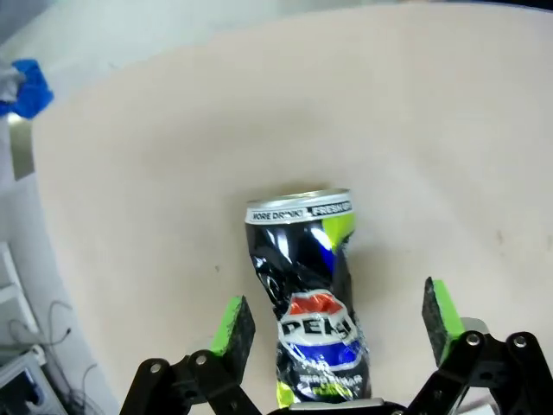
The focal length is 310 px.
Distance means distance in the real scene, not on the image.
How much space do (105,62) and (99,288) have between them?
47.81 inches

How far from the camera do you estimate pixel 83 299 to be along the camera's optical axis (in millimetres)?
198

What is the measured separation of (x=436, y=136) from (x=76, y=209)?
24.7 centimetres

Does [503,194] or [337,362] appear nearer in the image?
[337,362]

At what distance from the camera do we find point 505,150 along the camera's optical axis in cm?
17.2

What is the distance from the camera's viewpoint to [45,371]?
1.172 metres

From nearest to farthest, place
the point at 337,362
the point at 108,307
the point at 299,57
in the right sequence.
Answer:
1. the point at 337,362
2. the point at 299,57
3. the point at 108,307

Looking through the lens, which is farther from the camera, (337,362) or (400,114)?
(400,114)

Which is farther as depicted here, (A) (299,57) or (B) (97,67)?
(B) (97,67)

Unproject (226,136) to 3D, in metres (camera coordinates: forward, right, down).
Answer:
(0.181, -0.029, -0.045)

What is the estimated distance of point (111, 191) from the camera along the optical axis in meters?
0.188

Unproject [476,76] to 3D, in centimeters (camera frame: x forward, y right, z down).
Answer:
(16.9, 13.6, -9.2)

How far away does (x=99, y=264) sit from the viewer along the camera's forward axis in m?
0.194

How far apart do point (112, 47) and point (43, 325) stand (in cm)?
129.5

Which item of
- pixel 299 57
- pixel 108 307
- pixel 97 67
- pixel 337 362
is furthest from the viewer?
pixel 97 67

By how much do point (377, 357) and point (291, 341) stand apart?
84 mm

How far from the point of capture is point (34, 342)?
115.2 cm

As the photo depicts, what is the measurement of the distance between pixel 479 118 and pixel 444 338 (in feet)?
0.505

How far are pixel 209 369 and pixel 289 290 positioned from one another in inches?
2.36

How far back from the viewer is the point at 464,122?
173 mm

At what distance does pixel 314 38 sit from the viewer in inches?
6.81

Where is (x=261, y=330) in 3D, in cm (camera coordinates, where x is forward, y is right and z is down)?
(19.2, -1.0, 7.6)

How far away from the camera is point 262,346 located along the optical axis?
194 millimetres
